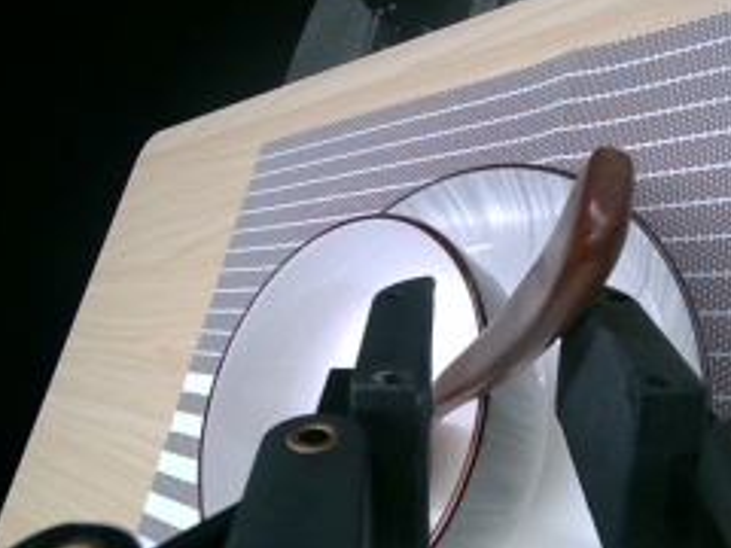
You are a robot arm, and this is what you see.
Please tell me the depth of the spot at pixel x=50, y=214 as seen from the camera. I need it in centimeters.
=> approximately 98.4 centimeters
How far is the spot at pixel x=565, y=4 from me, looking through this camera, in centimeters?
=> approximately 28.5 centimeters
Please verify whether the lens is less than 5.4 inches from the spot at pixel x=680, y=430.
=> yes
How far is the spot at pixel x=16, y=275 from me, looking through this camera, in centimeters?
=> approximately 92.9 centimeters
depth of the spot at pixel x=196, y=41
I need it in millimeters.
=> approximately 1262 millimeters
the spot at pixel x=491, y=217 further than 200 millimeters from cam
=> yes
